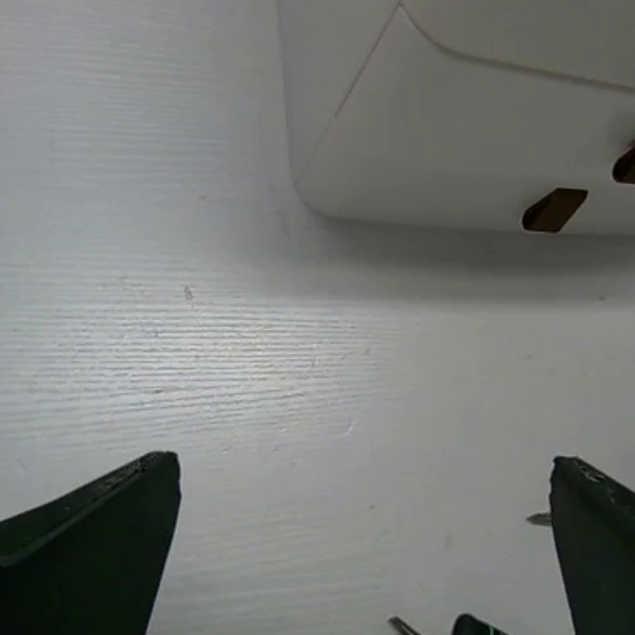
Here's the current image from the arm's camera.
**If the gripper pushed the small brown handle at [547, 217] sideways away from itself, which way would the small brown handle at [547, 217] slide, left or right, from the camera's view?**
right

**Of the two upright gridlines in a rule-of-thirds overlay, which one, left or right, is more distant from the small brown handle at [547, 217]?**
left

